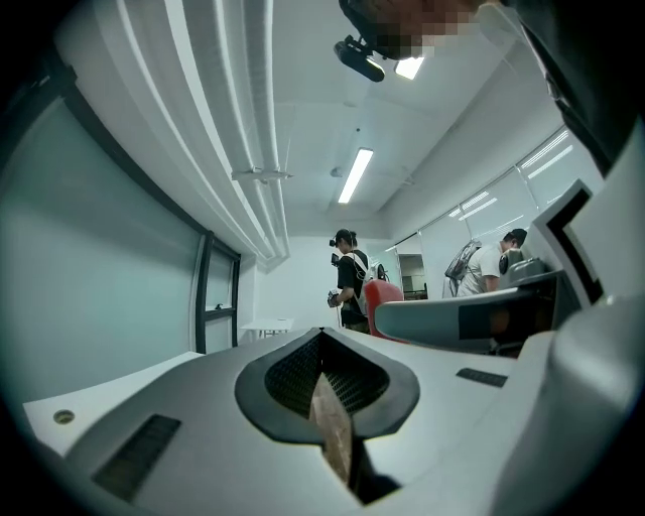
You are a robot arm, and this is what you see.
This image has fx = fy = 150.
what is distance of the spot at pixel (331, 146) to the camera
6.8 ft
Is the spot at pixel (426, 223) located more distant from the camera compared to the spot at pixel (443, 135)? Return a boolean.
true
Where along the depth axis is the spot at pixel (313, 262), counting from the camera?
11.2 ft
